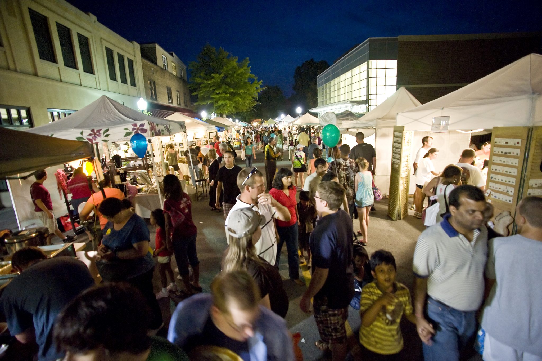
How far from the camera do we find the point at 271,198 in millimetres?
3156

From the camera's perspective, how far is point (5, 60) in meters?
8.47

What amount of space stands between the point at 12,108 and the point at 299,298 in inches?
446

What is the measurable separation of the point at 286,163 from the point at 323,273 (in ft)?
47.9

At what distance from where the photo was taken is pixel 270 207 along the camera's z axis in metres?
3.21

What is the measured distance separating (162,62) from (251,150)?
52.7 feet

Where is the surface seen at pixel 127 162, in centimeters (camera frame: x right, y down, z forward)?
(-583, -74, 1021)

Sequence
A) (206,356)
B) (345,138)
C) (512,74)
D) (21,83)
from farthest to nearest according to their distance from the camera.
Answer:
1. (345,138)
2. (21,83)
3. (512,74)
4. (206,356)

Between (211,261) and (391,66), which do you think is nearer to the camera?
(211,261)

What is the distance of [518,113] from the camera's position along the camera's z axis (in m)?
3.74

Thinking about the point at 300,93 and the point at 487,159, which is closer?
the point at 487,159

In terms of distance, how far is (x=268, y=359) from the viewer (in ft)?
4.38

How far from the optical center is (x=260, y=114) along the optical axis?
77062mm

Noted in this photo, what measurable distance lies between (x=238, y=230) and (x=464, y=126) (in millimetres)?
4655

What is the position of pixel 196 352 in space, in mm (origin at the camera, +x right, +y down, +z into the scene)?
(-391, 904, 1322)

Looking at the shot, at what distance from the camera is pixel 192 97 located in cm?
3600

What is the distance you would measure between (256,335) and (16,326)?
215 centimetres

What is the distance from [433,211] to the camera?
3836mm

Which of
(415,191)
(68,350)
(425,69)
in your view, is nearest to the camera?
(68,350)

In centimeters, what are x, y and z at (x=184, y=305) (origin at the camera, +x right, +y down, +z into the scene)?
(-48, 70, 140)

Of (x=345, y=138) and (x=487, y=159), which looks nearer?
(x=487, y=159)

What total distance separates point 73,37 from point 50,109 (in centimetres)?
409

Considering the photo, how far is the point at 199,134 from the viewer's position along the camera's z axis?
61.0 feet
